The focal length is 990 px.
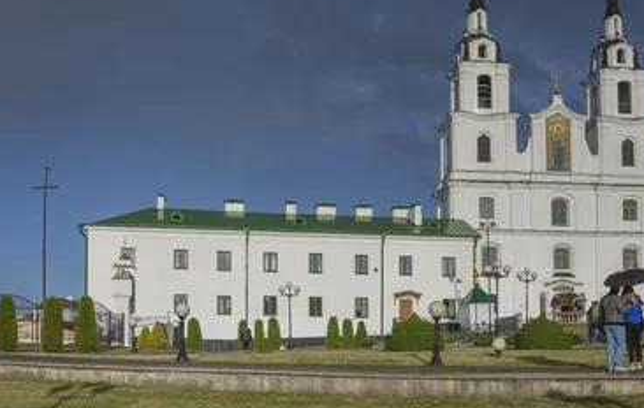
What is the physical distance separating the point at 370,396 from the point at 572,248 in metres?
62.9

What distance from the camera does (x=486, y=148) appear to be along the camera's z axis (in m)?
76.8

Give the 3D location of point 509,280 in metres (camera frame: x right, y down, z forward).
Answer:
(13.99, 5.72, 73.73)

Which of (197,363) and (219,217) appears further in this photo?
(219,217)

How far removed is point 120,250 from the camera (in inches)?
2451

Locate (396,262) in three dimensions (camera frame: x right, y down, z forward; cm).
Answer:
(499, 392, 6609)

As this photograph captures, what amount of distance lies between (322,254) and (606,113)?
28.3m

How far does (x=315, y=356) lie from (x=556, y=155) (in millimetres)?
55008

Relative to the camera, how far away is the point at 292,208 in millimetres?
68244

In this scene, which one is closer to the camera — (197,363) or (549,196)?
(197,363)

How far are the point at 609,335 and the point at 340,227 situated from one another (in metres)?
49.7

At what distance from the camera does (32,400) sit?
16784 mm

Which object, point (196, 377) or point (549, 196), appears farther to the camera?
point (549, 196)

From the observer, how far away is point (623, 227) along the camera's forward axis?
76734 mm

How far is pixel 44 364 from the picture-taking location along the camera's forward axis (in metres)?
20.0

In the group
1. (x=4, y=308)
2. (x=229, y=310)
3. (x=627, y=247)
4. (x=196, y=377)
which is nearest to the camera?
(x=196, y=377)

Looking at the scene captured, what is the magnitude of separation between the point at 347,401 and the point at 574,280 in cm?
6262

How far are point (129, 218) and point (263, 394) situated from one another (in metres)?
49.3

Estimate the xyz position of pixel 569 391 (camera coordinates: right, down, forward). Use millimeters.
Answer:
(3776, 2862, 15099)

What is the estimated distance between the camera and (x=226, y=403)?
1562 centimetres

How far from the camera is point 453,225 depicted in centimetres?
7036

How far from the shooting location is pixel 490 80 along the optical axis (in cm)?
7805

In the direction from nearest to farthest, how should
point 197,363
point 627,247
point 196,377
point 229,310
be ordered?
point 196,377, point 197,363, point 229,310, point 627,247
